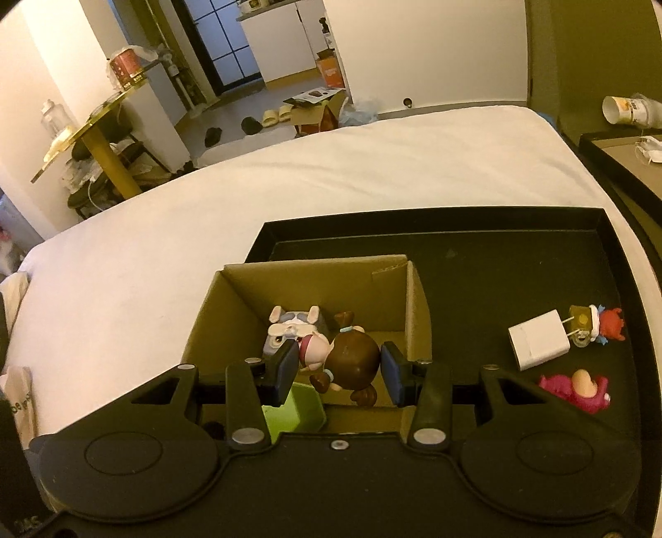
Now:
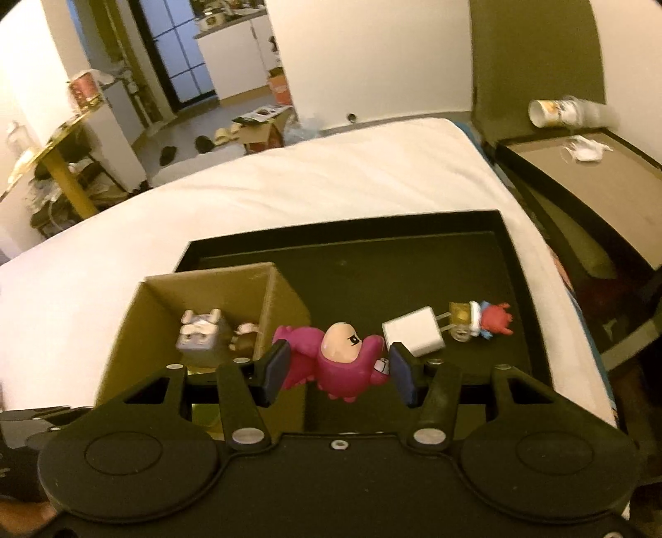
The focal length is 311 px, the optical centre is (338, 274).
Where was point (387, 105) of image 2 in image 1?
[443, 91]
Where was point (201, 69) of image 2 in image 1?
[245, 52]
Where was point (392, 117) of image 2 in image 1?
[448, 104]
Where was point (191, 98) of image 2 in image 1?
[234, 81]
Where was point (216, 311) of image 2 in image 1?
[315, 308]
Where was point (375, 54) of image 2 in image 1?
[432, 38]
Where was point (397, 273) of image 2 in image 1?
[511, 270]
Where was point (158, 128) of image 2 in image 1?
[201, 111]
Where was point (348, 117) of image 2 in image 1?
[405, 101]
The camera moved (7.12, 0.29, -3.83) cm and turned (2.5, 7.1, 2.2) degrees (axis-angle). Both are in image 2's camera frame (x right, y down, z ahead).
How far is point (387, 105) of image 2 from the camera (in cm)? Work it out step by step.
Match in image 1: (443, 91)
Lens distortion: too large to triangulate
Depth ≈ 135.0 cm
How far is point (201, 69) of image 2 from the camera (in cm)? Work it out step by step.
Match in image 1: (245, 52)
Lens distortion: too large to triangulate
Depth ≈ 234.0 cm
